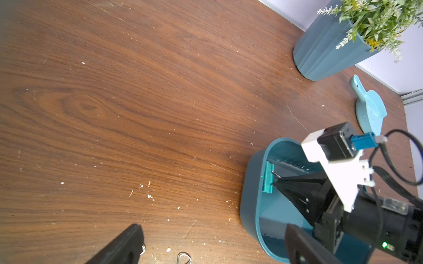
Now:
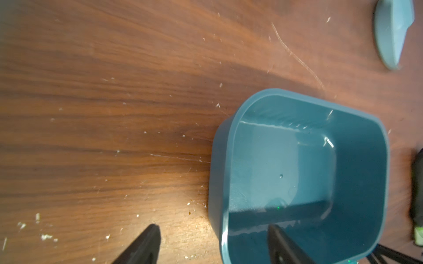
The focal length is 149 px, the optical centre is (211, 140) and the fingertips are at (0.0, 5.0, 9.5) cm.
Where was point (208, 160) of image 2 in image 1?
[242, 175]
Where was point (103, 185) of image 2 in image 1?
[183, 175]
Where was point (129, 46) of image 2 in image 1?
[210, 105]
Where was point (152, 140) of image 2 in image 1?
[213, 155]
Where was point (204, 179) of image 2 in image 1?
[238, 187]
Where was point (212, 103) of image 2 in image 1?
[248, 141]
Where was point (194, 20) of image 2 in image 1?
[243, 97]
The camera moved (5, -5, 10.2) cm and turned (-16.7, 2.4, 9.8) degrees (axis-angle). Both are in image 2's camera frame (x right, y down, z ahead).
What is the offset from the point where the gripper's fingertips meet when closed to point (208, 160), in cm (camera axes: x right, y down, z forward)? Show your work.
Same point in image 1: (242, 175)
Lens distortion: small
Without the rotation = (242, 175) rotated by (16.7, -2.4, -9.8) degrees = (237, 126)
Shift in y = 126 − 160 = -34 px
Pixels from centre = 126 − 140 = -14 px
Depth = (focal length × move down − pixels from centre × move ahead) ÷ shift = (149 × (-5) − (-14) × 10.2) ÷ (-34) = (-745 − (-142.8)) ÷ (-34) = -602.2 ÷ (-34) = 17.7 cm
Right of the camera ≈ -0.4 cm
Down from the camera ≈ 2.2 cm
Offset = (right, down, depth) − fingertips = (-0.4, 2.2, 17.7) − (0.0, 5.0, 9.5) = (-0.4, -2.8, 8.2) cm
Between the fingers? no
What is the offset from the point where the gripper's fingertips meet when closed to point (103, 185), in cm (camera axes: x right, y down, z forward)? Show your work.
Same point in image 1: (183, 175)
Lens distortion: small
Without the rotation = (183, 175) rotated by (16.7, -2.4, -9.8) degrees = (180, 136)
Shift in x = 180 − 103 = 77 px
Pixels from centre = 180 − 211 = -31 px
Depth = (focal length × move right − pixels from centre × move ahead) ÷ shift = (149 × 5 − (-31) × 10.2) ÷ 77 = (745 − (-316.2)) ÷ 77 = 1061.2 ÷ 77 = 13.8 cm
Right of the camera ≈ -10.1 cm
Down from the camera ≈ 3.9 cm
Offset = (right, down, depth) − fingertips = (-10.1, 3.9, 13.8) − (0.0, 5.0, 9.5) = (-10.1, -1.1, 4.3) cm
Between the fingers? no
